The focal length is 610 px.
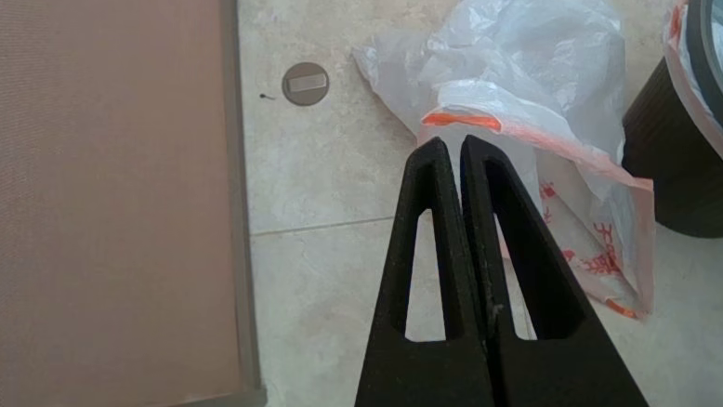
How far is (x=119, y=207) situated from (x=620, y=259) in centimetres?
47.3

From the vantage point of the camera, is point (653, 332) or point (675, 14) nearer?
point (675, 14)

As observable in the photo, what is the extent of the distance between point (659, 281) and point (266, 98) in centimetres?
49.8

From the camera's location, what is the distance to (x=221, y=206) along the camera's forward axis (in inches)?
23.70

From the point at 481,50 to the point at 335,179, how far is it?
0.289 meters

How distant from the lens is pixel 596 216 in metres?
0.569

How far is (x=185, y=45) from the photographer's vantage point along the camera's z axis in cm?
57.2

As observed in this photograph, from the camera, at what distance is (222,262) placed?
587 mm

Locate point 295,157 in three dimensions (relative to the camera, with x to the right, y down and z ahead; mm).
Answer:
(-74, -53, 703)

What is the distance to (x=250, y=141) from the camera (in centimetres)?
70.9

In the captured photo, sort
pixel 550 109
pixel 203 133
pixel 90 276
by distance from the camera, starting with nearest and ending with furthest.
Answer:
pixel 90 276 < pixel 550 109 < pixel 203 133

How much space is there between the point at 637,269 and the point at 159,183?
1.527 feet

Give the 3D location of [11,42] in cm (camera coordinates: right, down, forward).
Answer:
(-19.7, -9.2, 35.3)

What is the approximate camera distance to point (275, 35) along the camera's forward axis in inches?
29.71

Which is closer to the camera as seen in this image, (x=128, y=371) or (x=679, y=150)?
(x=128, y=371)

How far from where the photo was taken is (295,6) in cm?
76.8

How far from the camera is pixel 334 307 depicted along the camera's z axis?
66.2cm
